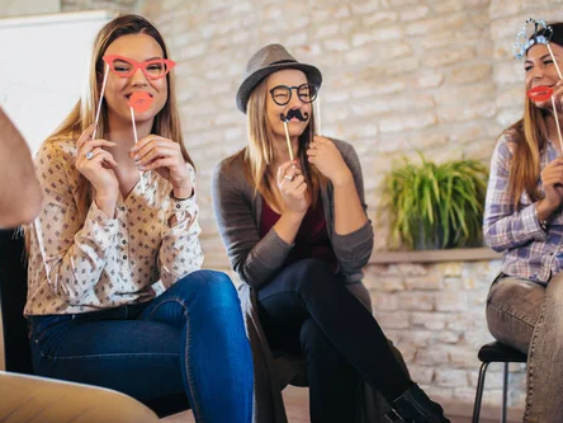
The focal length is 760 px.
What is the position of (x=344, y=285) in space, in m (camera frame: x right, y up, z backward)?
(0.17, -0.20, -2.04)

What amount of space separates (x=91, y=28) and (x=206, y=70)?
3.79ft

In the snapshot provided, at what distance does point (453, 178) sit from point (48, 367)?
2.39m

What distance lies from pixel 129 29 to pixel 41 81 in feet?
6.86

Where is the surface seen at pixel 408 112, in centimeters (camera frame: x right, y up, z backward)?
(69, 53, -410)

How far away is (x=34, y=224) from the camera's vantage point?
1583mm

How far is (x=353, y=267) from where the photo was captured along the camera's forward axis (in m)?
2.17

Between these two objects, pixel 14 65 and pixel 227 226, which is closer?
pixel 227 226

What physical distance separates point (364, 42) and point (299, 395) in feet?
6.40

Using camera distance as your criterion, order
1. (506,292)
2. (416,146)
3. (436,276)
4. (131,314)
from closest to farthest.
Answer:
(131,314) → (506,292) → (436,276) → (416,146)

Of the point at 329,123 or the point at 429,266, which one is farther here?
the point at 329,123

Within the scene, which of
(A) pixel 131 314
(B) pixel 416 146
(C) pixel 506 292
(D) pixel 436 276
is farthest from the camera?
(B) pixel 416 146

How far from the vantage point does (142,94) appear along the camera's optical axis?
5.70 feet

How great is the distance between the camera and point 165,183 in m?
1.80

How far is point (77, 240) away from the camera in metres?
1.53

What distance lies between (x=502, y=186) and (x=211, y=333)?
1.22 metres

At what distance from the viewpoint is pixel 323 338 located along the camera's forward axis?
75.2 inches

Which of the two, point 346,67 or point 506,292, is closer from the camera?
point 506,292

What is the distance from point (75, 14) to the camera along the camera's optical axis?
381cm

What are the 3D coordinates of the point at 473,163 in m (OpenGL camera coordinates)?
(0.90, 0.23, -3.60)

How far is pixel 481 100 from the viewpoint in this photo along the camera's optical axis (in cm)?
391

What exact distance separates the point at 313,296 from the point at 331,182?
485mm

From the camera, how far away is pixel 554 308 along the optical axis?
1876mm
